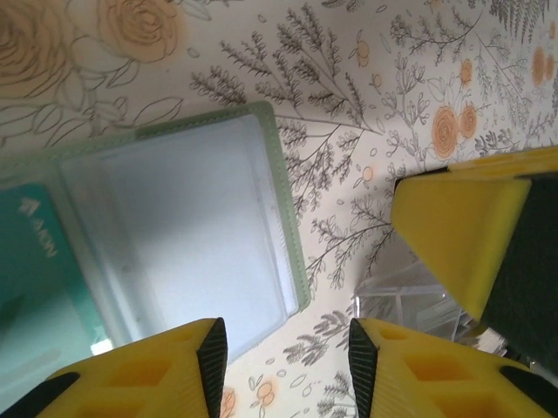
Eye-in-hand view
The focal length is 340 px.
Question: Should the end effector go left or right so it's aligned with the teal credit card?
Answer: Left.

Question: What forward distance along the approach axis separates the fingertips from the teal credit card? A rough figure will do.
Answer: Roughly 7 millimetres.

